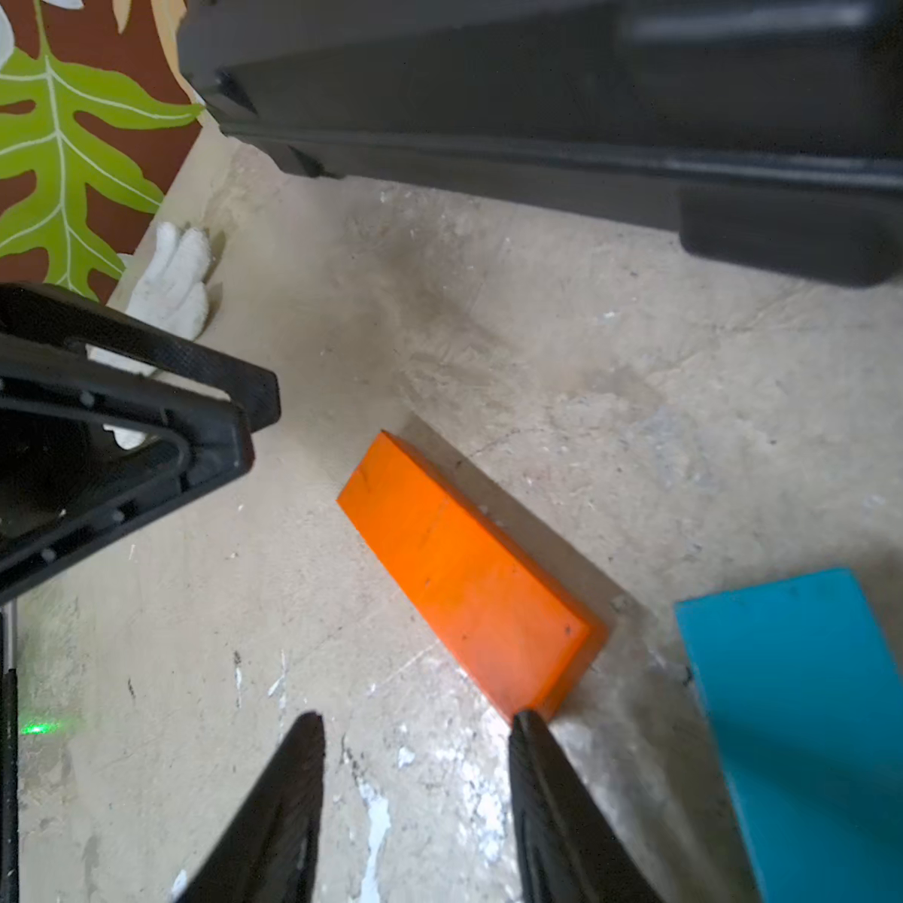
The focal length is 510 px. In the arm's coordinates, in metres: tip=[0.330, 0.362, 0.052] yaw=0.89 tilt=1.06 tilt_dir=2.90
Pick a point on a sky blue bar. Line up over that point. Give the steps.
Sky blue bar: at (855, 822)
Going straight down, the gripper lands at: (520, 734)
Offset right in the picture ≈ 0.062 m
Offset up in the picture ≈ -0.009 m
Picture right, in the arm's axes = (cos(yaw), sin(yaw)) = (cos(0.89), sin(0.89)) = (0.629, 0.777)
Picture up, in the arm's axes = (-sin(yaw), cos(yaw)) = (-0.777, 0.629)
Move = offset right * picture right + offset up * picture up = 0.062 * (0.629, 0.777) + (-0.009) * (-0.777, 0.629) = (0.046, 0.043) m
Target = tip + move = (0.330, 0.362) + (0.046, 0.043) = (0.376, 0.405) m
Length of the move = sqrt(0.046^2 + 0.043^2) = 0.063 m
Already lined up (within 0.02 m)? 0.063 >= 0.02, so no
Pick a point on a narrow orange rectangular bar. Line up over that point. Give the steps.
Narrow orange rectangular bar: at (524, 637)
Going straight down, the gripper lands at: (520, 734)
Offset right in the picture ≈ 0.011 m
Offset up in the picture ≈ 0.019 m
Picture right, in the arm's axes = (cos(yaw), sin(yaw)) = (cos(0.89), sin(0.89)) = (0.629, 0.777)
Picture up, in the arm's axes = (-sin(yaw), cos(yaw)) = (-0.777, 0.629)
Move = offset right * picture right + offset up * picture up = 0.011 * (0.629, 0.777) + 0.019 * (-0.777, 0.629) = (-0.008, 0.020) m
Target = tip + move = (0.330, 0.362) + (-0.008, 0.020) = (0.322, 0.382) m
Length of the move = sqrt((-0.008)^2 + 0.020^2) = 0.022 m
Already lined up (within 0.02 m)? 0.022 >= 0.02, so no
